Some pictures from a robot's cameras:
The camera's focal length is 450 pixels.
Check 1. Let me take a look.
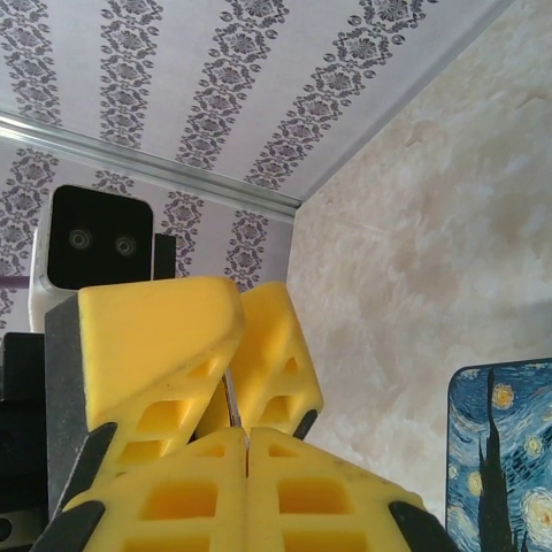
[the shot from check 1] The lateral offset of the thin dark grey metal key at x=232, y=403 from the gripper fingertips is 0.004 metres to the left.
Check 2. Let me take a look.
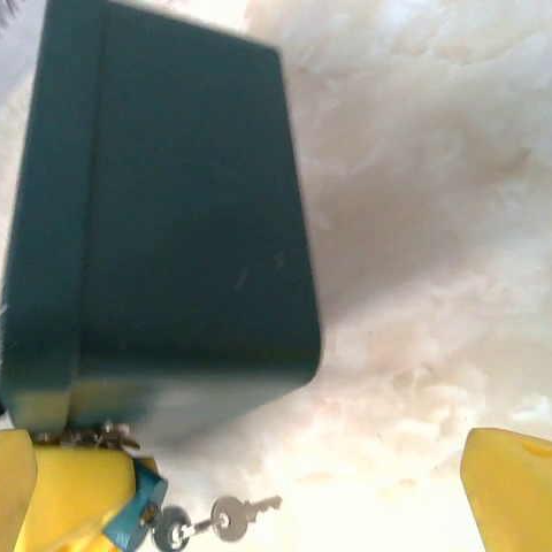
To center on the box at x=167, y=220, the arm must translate left.
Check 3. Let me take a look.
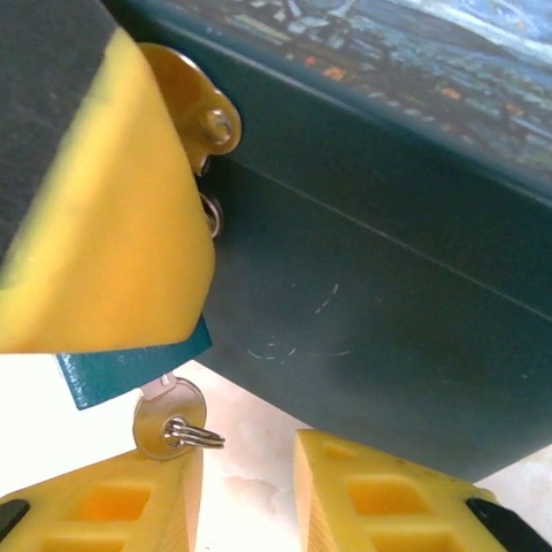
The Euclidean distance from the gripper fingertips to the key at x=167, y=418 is 0.024 metres.
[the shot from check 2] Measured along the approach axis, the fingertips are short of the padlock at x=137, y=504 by 0.030 metres.
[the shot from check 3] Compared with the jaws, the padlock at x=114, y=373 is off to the left.
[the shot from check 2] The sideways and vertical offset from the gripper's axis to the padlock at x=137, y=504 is 0.035 metres to the left and 0.054 metres down.
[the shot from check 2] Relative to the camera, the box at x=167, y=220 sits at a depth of 0.111 metres.
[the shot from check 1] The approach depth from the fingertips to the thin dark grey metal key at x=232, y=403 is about 0.025 metres.
